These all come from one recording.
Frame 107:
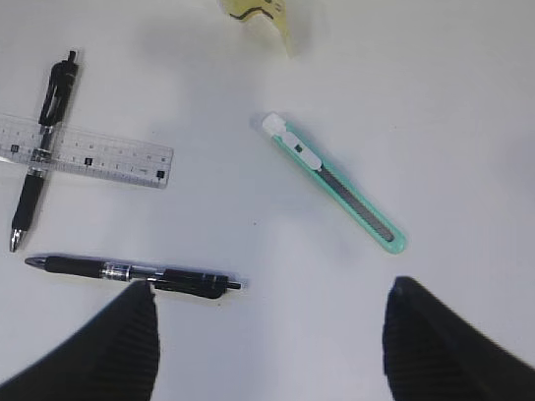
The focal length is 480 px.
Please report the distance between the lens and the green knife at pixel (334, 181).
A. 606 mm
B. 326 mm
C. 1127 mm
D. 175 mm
B

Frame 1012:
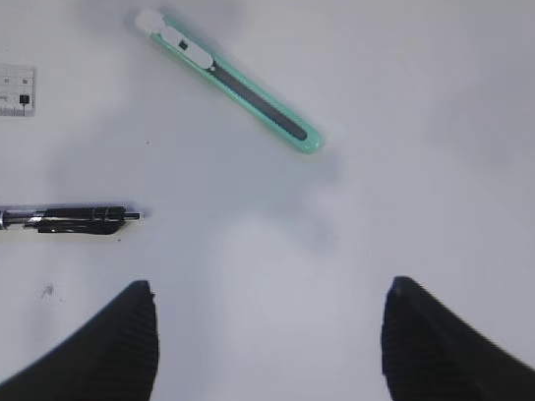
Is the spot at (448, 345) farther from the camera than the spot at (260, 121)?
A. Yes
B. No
B

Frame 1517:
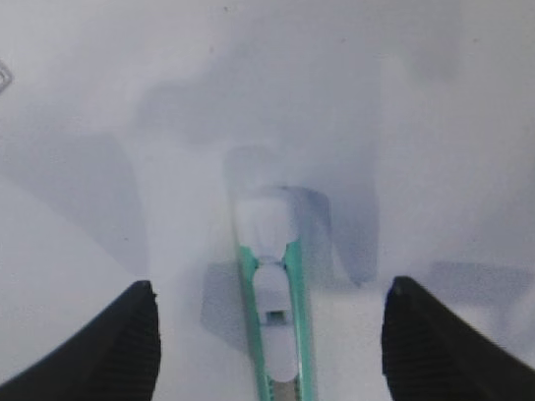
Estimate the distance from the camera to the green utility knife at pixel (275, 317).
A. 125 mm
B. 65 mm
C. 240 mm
A

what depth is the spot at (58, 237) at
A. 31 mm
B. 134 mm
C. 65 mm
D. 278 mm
B

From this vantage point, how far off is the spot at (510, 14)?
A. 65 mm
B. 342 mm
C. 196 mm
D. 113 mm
D

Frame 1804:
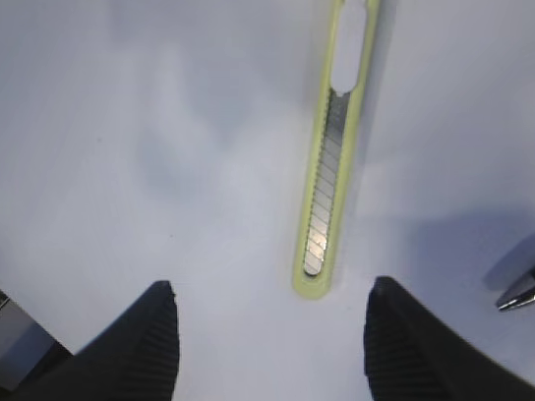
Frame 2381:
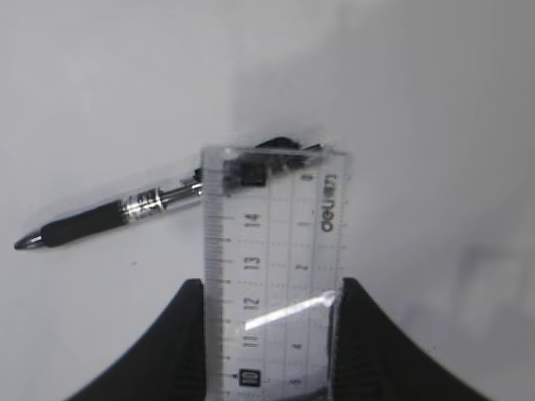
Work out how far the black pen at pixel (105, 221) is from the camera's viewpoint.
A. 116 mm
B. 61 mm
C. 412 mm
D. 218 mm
D

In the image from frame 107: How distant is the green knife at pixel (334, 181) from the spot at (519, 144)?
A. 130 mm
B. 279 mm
A

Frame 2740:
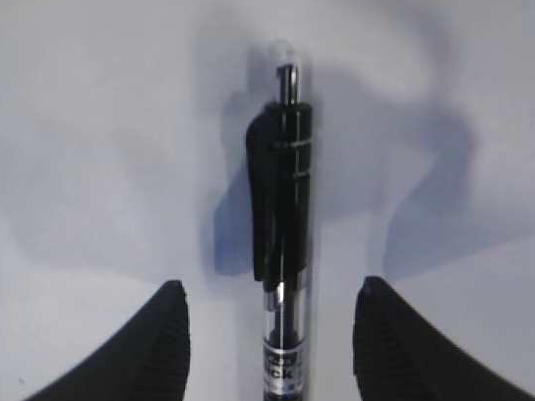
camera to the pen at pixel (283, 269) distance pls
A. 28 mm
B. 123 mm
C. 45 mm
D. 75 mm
B

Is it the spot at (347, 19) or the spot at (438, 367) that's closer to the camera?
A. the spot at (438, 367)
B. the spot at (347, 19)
A

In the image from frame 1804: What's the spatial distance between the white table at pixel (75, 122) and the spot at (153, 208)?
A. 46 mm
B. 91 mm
A

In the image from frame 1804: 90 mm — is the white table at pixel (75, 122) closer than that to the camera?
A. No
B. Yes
A

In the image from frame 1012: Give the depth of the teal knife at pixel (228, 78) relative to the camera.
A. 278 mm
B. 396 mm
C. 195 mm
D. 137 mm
A

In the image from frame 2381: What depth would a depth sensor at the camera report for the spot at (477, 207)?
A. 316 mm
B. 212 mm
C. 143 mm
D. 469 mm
B

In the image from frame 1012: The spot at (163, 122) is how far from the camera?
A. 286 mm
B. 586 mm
A

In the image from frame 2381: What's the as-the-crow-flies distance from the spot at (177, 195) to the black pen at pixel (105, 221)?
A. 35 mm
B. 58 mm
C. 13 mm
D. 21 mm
A

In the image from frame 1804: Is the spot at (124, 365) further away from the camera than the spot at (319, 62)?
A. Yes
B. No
B

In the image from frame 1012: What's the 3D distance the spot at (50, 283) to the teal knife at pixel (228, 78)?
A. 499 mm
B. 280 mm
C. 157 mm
C

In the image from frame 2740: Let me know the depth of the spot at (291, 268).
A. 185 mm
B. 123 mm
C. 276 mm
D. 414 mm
B

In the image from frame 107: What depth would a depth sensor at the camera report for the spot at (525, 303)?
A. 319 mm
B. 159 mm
A

